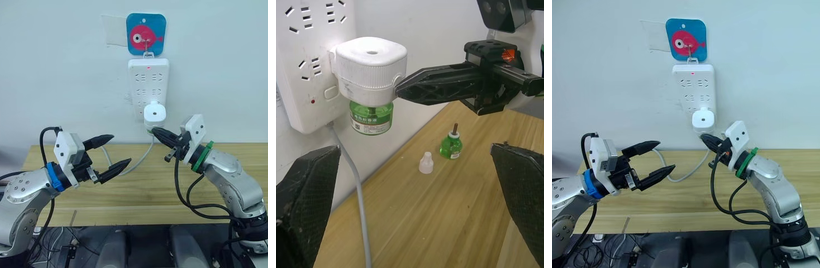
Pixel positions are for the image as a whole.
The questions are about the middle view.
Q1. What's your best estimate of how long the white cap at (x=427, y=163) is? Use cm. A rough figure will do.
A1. 4

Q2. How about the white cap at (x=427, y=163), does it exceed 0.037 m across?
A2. no

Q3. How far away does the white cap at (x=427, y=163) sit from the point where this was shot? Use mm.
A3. 407

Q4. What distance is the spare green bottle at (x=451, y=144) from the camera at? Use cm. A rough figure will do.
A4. 44

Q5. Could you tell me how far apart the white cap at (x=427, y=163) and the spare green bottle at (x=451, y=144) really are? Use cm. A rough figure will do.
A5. 7

